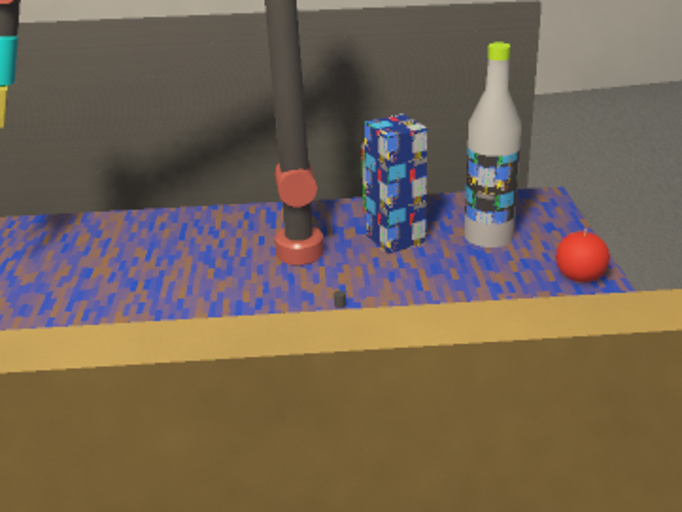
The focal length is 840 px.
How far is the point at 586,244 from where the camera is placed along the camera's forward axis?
1.138 m

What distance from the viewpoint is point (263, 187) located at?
167.8 centimetres

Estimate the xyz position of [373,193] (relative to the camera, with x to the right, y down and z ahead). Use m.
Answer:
(0.048, -0.094, 1.250)

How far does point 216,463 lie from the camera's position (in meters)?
0.243

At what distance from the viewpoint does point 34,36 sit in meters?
1.499

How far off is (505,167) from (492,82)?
0.125m

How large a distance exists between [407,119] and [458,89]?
0.423 meters

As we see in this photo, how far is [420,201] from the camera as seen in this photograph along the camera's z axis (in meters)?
1.241

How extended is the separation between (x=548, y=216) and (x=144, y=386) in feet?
3.905

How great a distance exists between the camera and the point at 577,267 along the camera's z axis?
114.0 cm

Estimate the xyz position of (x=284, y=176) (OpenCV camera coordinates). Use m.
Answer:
(-0.079, -0.112, 1.169)

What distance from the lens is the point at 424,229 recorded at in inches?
49.96

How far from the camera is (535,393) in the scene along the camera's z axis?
23.8cm

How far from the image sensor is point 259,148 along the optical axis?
1635 millimetres

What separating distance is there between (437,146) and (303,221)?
53.3 cm

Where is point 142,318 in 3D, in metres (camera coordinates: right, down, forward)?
(-0.265, 0.083, 1.130)
